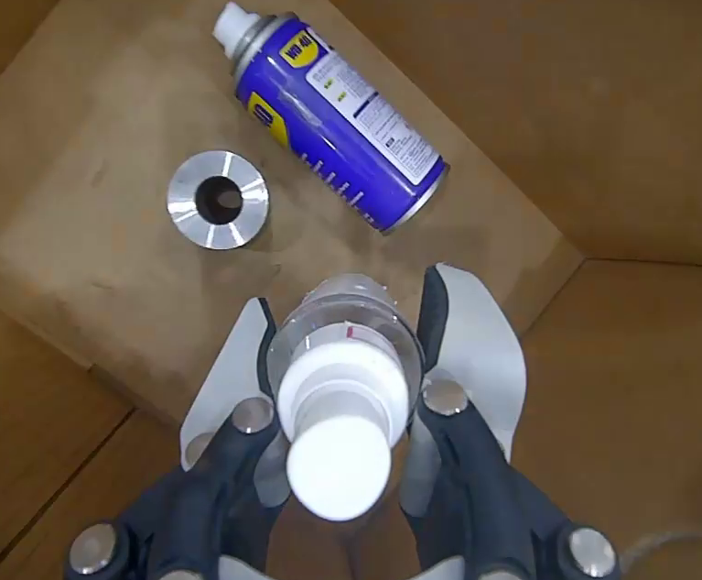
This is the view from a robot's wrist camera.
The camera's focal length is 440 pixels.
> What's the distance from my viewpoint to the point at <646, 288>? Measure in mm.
202
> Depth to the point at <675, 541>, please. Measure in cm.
12.6
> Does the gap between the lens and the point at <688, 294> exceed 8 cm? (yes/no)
yes
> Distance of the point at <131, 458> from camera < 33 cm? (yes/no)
yes
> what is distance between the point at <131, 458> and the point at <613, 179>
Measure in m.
0.233
